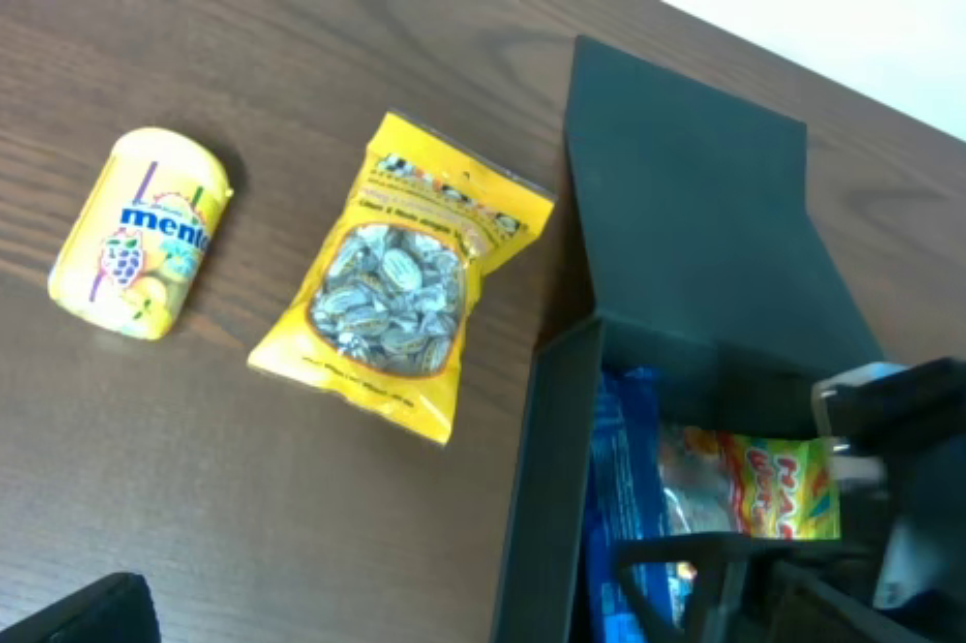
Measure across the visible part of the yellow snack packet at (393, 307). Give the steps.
Physical span ≈ 15.9 cm
Edge pixels: (347, 400), (470, 154)
Apparent span = √((470 − 347)² + (400 − 154)²) = 275 px
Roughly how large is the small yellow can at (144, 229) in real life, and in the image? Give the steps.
Physical span ≈ 9.5 cm
Edge pixels: (98, 323), (189, 142)
Apparent span = √((189 − 98)² + (323 − 142)²) = 203 px
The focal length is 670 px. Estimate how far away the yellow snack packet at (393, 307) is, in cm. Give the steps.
Depth = focal length × physical span ÷ apparent span = 670 × 15.9 ÷ 275 = 38.7 cm
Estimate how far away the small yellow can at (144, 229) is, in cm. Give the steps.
Depth = focal length × physical span ÷ apparent span = 670 × 9.5 ÷ 203 = 31.4 cm
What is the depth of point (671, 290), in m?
0.37
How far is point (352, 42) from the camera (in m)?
0.42
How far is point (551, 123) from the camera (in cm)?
45.3
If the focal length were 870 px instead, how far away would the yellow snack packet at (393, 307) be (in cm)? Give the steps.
Depth = focal length × physical span ÷ apparent span = 870 × 15.9 ÷ 275 = 50.3 cm
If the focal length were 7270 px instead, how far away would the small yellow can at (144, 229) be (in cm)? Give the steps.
Depth = focal length × physical span ÷ apparent span = 7270 × 9.5 ÷ 203 = 340.2 cm
